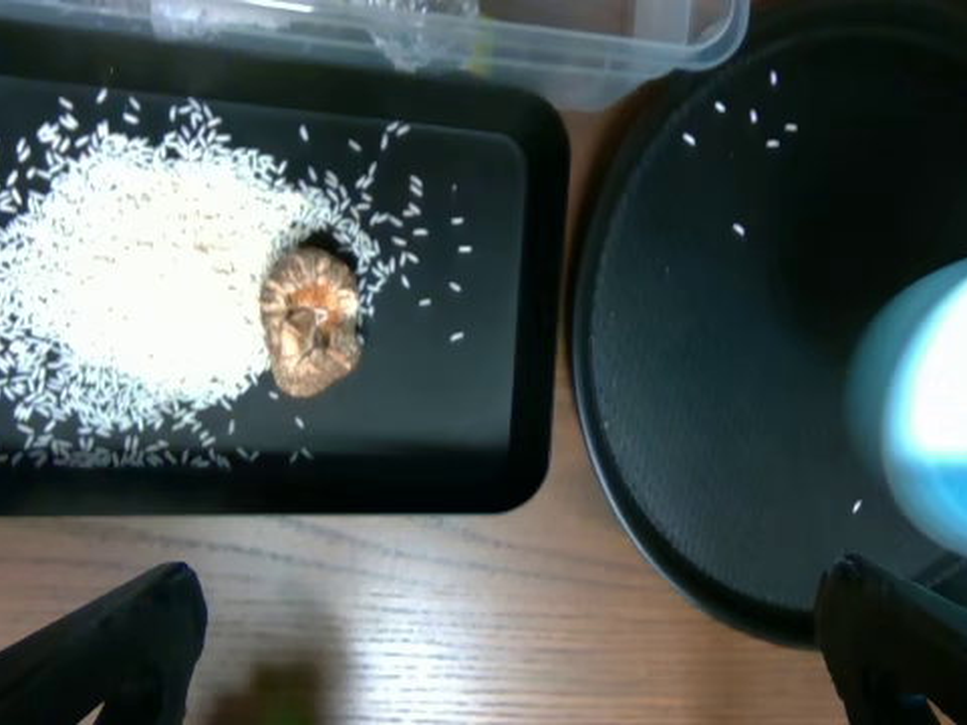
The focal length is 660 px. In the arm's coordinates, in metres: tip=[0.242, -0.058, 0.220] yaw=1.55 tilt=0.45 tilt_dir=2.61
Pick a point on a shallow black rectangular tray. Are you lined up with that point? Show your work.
Shallow black rectangular tray: pixel (430, 429)
Where the gripper would land: (401, 399)
Gap right in the picture: about 0.014 m
Gap up in the picture: about -0.016 m
Picture right, in the arm's axes = (cos(yaw), sin(yaw)) = (cos(1.55), sin(1.55)) = (0.021, 1.000)
Picture up, in the arm's axes = (-sin(yaw), cos(yaw)) = (-1.000, 0.021)
Move = gap right * picture right + gap up * picture up = 0.014 * (0.021, 1.000) + (-0.016) * (-1.000, 0.021) = (0.016, 0.014) m
Goal = tip + move = (0.242, -0.058) + (0.016, 0.014) = (0.258, -0.044) m
Distance to move = sqrt(0.016^2 + 0.014^2) = 0.021 m
Lined up (within 0.02 m)? 0.021 >= 0.02, so no
